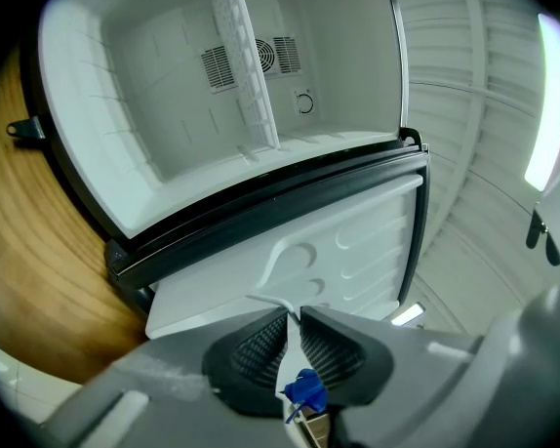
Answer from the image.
The distance from the camera to point (x=186, y=146) is 27.6cm.
Between point (x=276, y=106) and point (x=318, y=216), the lens is nearest to point (x=318, y=216).
Point (x=387, y=239) sits 20.0cm from the camera.
Point (x=417, y=214) lies at roughly 19.3cm from the camera.
